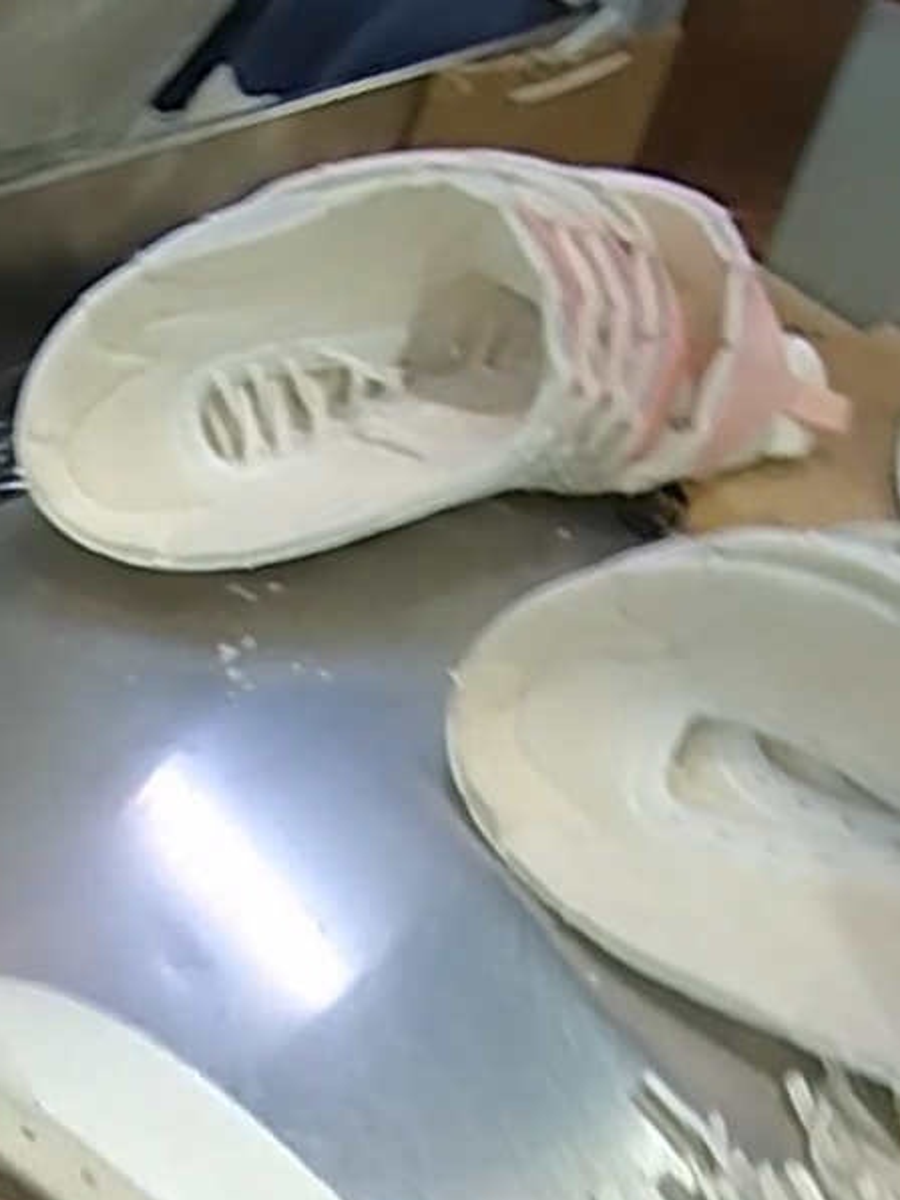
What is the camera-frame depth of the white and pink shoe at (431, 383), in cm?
57.8
